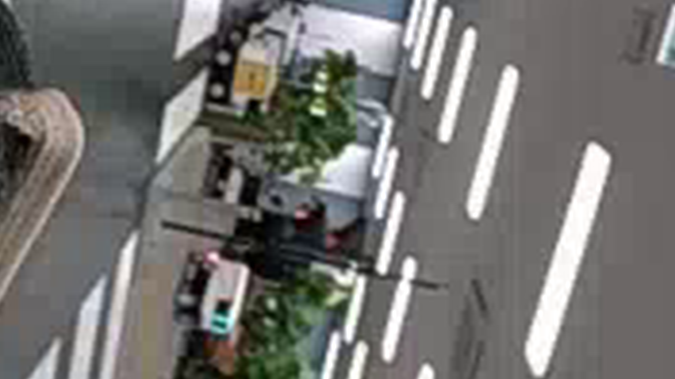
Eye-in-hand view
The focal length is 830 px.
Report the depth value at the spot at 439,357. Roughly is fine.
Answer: Around 7.3 m.
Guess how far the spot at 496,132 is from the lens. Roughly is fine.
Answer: Around 6.7 m.
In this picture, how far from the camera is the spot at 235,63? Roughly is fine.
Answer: Around 9.1 m.
